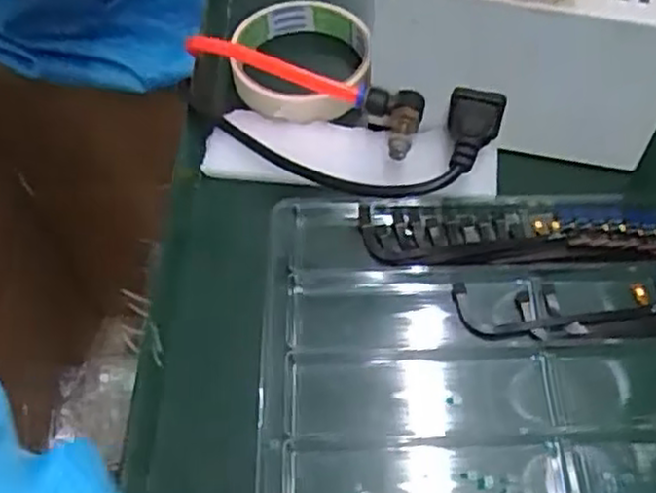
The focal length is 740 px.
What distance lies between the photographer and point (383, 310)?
1.195 feet

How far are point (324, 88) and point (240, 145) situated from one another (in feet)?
0.185

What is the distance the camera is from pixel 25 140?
2.672 feet

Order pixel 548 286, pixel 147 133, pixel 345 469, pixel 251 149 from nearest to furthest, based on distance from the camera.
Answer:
pixel 345 469
pixel 548 286
pixel 251 149
pixel 147 133

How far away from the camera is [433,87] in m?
0.383

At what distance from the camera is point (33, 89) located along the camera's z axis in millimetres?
728

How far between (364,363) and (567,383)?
95mm

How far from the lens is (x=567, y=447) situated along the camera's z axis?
0.324m

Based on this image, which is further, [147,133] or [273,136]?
[147,133]

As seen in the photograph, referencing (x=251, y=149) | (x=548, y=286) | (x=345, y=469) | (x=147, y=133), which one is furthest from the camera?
(x=147, y=133)

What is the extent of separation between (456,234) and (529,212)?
40 mm

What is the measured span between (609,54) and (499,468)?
7.64 inches

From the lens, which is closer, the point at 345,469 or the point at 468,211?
the point at 345,469

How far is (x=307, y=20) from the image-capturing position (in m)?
0.463

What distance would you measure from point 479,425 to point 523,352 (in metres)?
0.042

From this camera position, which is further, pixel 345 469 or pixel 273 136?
pixel 273 136

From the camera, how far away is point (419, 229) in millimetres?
387

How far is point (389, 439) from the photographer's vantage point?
1.085 feet

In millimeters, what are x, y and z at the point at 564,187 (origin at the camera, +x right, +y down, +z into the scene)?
(128, -32, 393)

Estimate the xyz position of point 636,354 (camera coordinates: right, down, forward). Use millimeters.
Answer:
(146, 51, 344)

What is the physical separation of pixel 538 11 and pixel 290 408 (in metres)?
0.210

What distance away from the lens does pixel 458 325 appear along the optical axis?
1.173 feet

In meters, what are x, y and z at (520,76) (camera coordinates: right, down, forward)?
(0.096, -0.084, 0.360)
